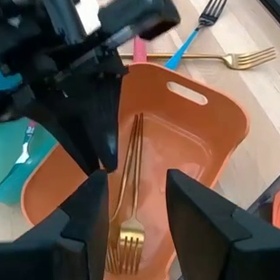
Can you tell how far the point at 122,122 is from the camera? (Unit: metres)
0.371
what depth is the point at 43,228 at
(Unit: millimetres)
62
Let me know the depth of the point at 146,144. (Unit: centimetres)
35.9
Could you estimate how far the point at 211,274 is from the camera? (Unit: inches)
2.8
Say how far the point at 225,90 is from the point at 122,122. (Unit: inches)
5.7
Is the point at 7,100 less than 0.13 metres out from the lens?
no
